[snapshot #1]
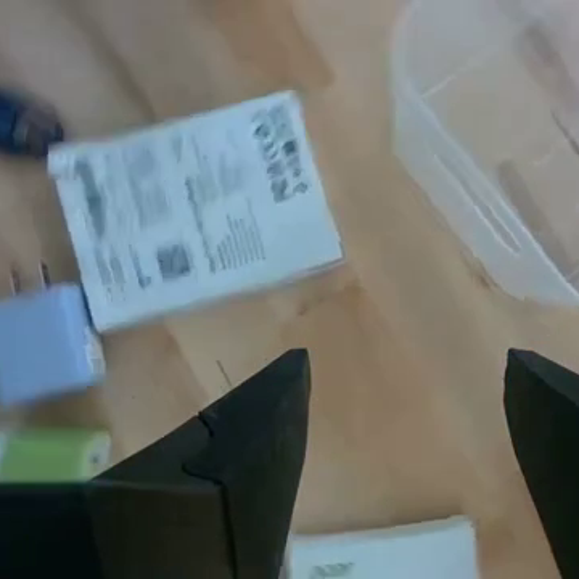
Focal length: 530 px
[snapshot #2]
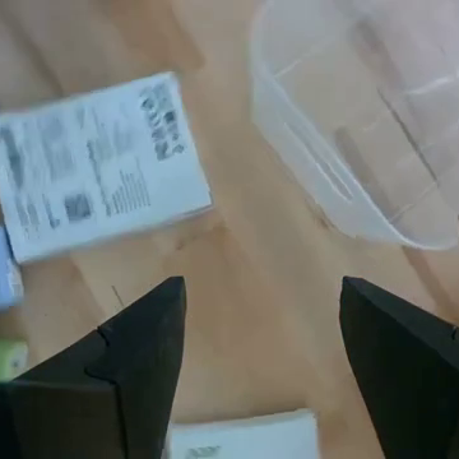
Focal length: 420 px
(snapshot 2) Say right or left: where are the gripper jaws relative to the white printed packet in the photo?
Right
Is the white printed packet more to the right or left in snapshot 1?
Left
